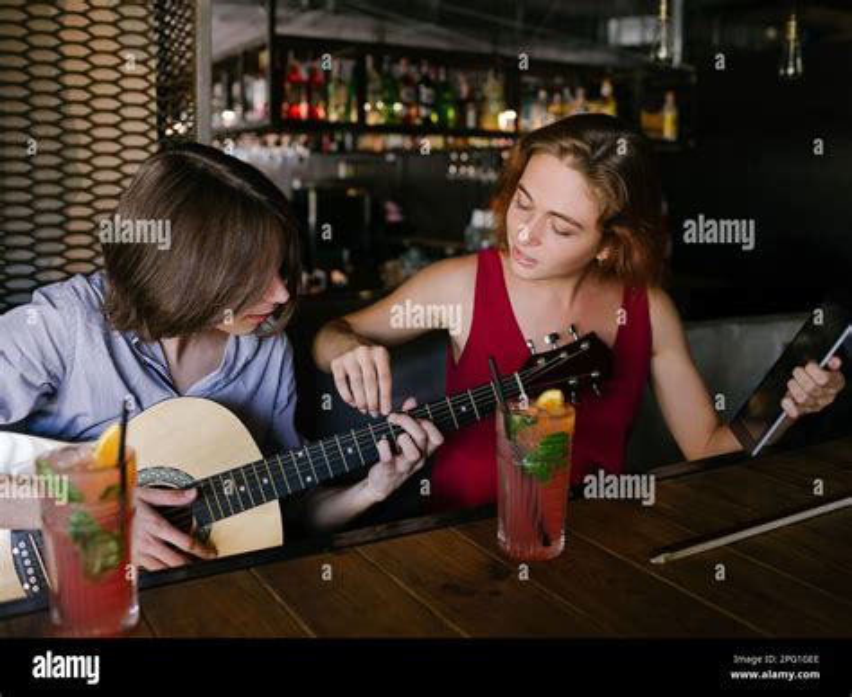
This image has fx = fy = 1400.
Prompt: Quick one: depth of the woman in red dress at x=556, y=288 (m)?
Response: 2.32

